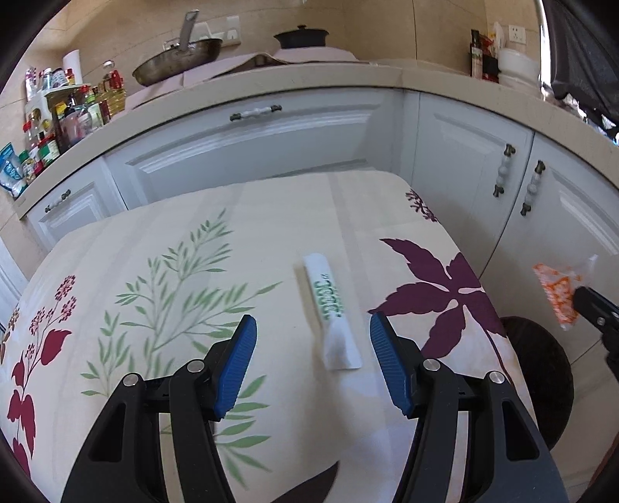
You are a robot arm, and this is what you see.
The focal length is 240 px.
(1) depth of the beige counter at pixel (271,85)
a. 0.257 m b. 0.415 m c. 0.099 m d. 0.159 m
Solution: b
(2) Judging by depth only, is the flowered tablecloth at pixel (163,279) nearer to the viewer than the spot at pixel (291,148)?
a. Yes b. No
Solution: a
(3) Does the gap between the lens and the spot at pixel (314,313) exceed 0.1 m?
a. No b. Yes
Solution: b
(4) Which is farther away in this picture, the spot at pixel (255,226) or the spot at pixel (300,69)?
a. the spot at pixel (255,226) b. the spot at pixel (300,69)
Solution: b
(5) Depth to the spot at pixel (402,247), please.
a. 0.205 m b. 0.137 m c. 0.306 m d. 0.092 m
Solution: a
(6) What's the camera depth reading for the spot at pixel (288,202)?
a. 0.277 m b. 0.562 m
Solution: a
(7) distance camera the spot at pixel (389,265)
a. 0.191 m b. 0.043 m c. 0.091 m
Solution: a
